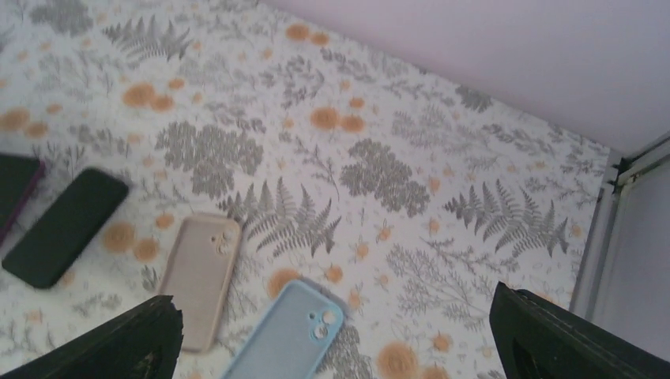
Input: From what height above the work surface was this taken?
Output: Roughly 398 mm.
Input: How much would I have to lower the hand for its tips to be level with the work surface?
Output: Roughly 297 mm.
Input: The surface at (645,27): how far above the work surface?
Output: Roughly 159 mm.
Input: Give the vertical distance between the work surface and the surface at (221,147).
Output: Roughly 0 mm.
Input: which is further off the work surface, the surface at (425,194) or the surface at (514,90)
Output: The surface at (514,90).
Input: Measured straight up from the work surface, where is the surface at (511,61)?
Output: Roughly 65 mm.
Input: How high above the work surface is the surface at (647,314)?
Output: Roughly 55 mm.
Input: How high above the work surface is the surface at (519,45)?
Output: Roughly 90 mm.
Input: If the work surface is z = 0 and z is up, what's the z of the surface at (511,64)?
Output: Roughly 61 mm.
